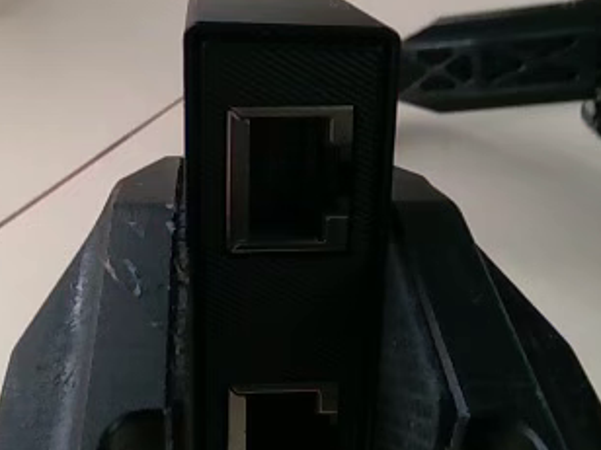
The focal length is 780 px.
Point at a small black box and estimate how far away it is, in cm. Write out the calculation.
Pixel: (283, 297)
Opposite edges: (188, 269), (383, 269)
Size in pixels = 383 - 188 = 195 px
Physical size ~ 1.9 cm
Distance from the camera = focal length * physical size / size in pixels = 780 * 1.9 / 195 = 7.6 cm
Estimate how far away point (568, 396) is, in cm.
6.0
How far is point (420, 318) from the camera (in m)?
0.065
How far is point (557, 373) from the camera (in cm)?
6.2
